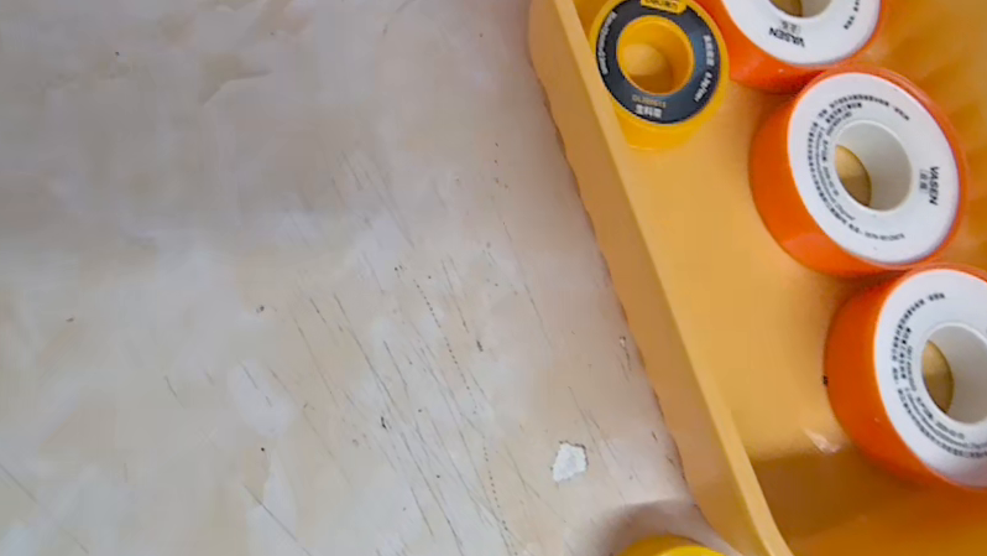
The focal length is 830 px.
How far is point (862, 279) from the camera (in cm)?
30.5
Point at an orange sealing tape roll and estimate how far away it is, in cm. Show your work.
Position in the image: (852, 156)
Edge pixels: (772, 235), (942, 121)
Span in the image = √((942 − 772)² + (235 − 121)²) = 205 px
Actual span ≈ 7.3 cm
Depth = focal length × actual span ÷ span in the image = 830 × 7.3 ÷ 205 = 29.6 cm
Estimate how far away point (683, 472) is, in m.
0.28
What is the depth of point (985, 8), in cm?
28.8
